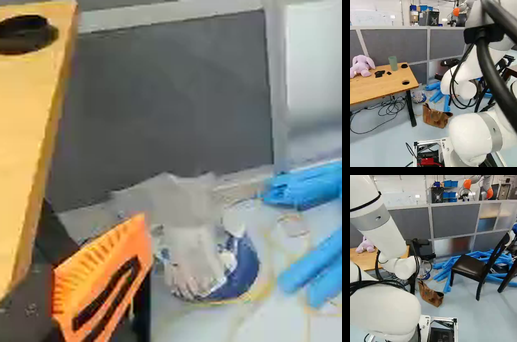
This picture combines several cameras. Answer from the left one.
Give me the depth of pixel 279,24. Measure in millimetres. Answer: About 861 millimetres
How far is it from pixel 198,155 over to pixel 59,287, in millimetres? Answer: About 983 millimetres
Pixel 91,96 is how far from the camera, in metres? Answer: About 0.979 metres
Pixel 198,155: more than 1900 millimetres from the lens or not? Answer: No
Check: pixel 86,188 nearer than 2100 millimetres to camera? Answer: Yes
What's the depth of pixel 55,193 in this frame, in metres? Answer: About 1.191 metres
